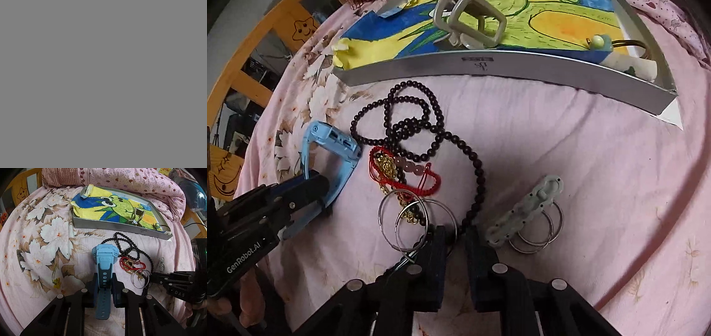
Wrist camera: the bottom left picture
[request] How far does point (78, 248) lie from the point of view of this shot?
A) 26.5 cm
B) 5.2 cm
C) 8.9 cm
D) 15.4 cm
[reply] D
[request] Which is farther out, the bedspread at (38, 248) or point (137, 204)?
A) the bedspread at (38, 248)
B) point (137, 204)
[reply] B
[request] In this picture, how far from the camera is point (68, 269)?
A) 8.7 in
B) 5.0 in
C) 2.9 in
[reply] B
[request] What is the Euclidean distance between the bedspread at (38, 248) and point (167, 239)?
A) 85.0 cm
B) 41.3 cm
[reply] B
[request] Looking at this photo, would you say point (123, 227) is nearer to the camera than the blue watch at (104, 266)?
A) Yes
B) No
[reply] B
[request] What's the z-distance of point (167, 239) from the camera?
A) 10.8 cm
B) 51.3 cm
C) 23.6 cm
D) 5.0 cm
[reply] C
